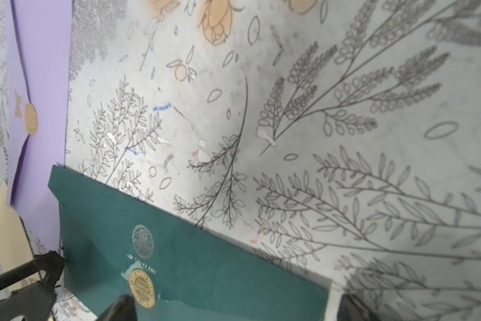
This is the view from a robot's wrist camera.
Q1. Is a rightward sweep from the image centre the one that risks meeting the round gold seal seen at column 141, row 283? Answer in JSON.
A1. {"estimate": "no"}

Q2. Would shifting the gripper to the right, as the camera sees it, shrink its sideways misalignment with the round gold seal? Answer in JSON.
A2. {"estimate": "no"}

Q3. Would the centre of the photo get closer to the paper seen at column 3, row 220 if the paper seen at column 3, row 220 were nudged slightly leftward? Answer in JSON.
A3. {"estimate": "no"}

